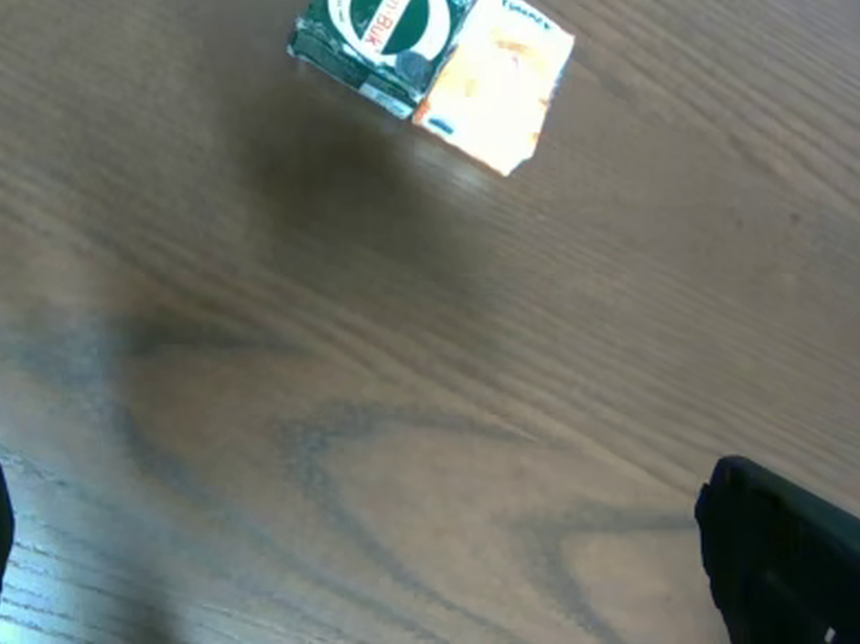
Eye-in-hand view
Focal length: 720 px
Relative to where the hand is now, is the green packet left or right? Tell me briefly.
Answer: Right, that's it.
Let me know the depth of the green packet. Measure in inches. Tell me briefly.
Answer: Maybe 12.0 inches.
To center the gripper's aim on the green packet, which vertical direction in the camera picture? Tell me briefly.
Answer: Up, toward the green packet.
